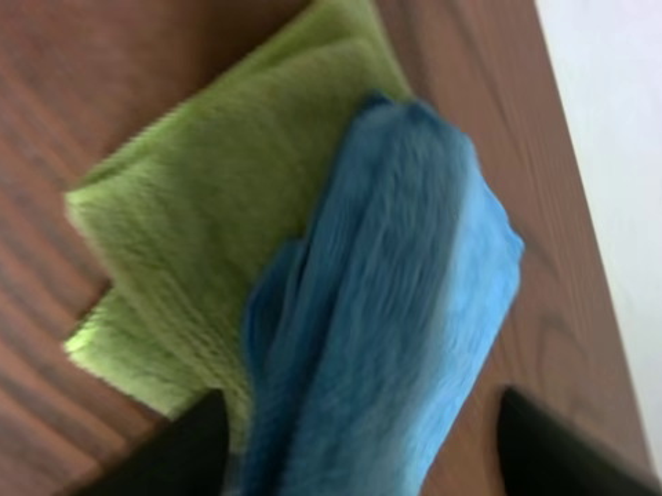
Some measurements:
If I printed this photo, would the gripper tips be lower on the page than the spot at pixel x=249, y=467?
no
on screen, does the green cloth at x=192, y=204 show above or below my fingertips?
above
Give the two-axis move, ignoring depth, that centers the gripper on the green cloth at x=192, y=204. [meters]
left 0.054 m; up 0.019 m
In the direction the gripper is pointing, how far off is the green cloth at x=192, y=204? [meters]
about 0.072 m
